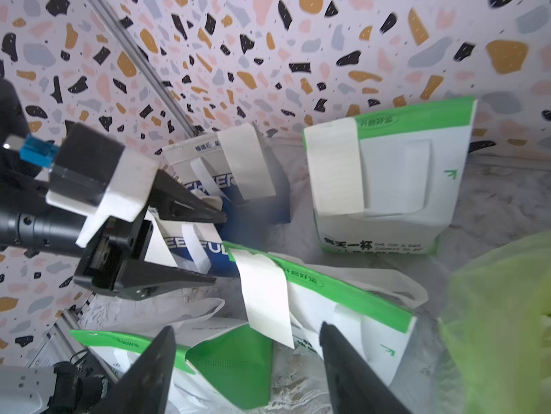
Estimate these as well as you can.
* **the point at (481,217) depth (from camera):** 46.5 centimetres
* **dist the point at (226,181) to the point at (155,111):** 53.9 centimetres
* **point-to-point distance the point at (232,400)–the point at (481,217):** 50.4 centimetres
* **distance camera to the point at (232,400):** 28.9 centimetres
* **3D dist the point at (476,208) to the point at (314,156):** 34.3 centimetres
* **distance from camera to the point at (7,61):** 46.8 centimetres
